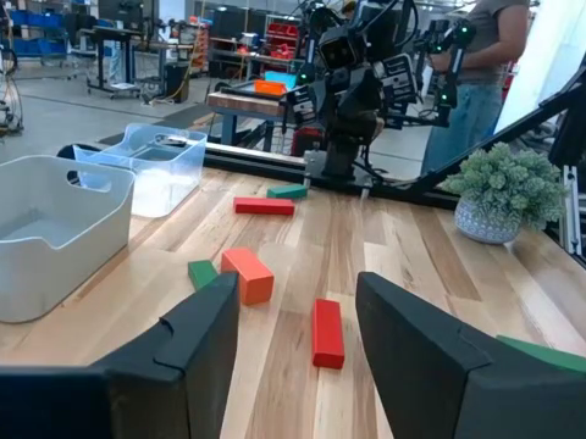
Which way, left or right in the camera's view, would the green block at [563, 357] move if kicked on the side turned toward the red bar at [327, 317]?
=> Right.
Which one, the red bar or the green block at [563, 357], is not the rightmost of the two?
=> The red bar.
Suppose a robot must pull the white tray at [15, 251], not push it, so it lines up with the image centre. Which side of the white tray at [15, 251] should the gripper hold, left or right?
=> Right.
Does the right half of the photo contain more or less of the white tray at [15, 251] than the left half?
=> Less.
